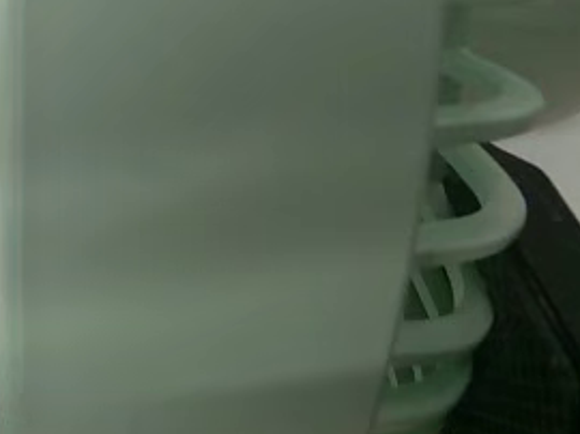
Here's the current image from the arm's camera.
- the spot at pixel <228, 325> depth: 6.0 cm
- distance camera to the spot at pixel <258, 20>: 5.5 cm
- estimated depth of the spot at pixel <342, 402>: 6.4 cm
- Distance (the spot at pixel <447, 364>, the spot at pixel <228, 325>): 2.3 cm
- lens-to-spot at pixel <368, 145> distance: 5.9 cm
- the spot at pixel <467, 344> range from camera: 7.0 cm
